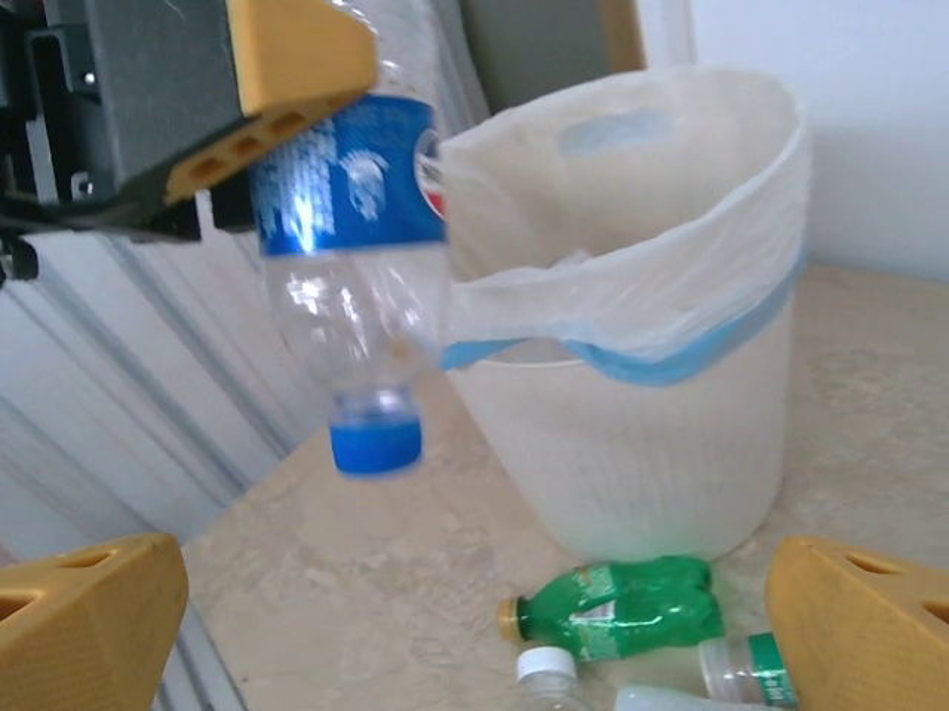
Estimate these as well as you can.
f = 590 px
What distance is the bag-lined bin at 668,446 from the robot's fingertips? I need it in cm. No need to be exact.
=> Around 26 cm to the bag-lined bin at 668,446.
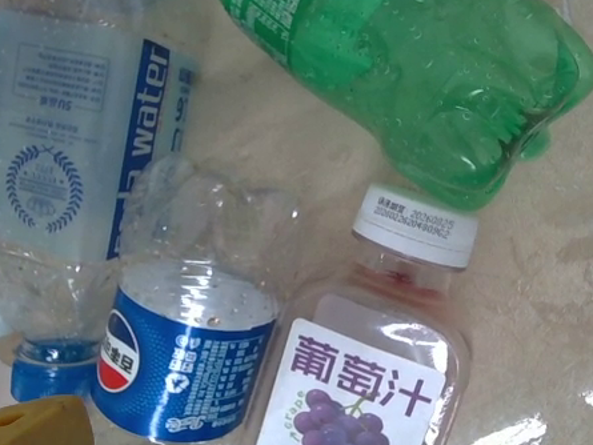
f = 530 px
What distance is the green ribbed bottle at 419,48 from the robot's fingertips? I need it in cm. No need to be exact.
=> Around 9 cm to the green ribbed bottle at 419,48.
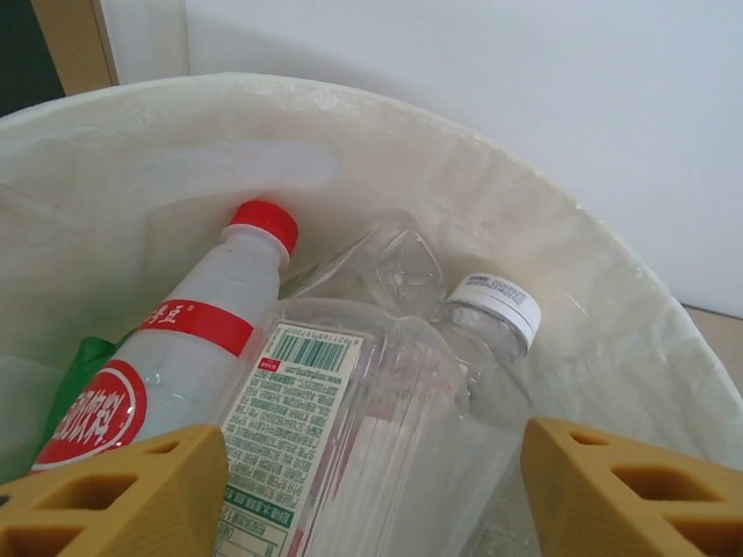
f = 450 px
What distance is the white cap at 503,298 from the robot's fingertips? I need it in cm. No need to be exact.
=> Around 10 cm to the white cap at 503,298.
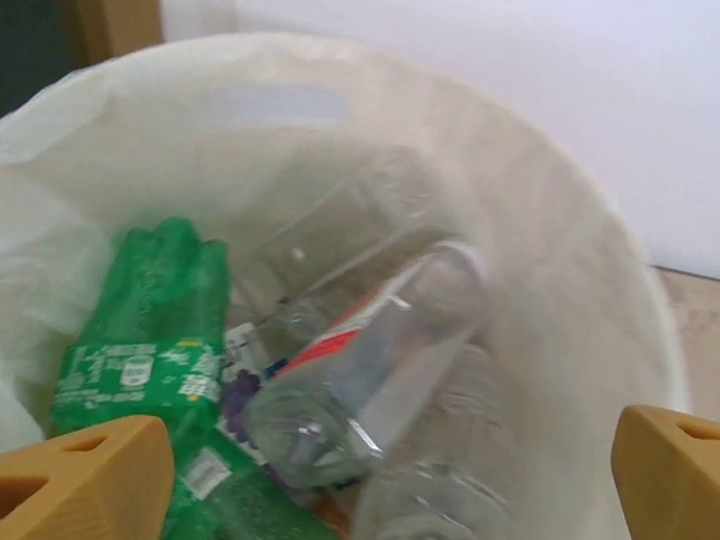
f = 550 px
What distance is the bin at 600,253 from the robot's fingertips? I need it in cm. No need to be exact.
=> Around 17 cm to the bin at 600,253.
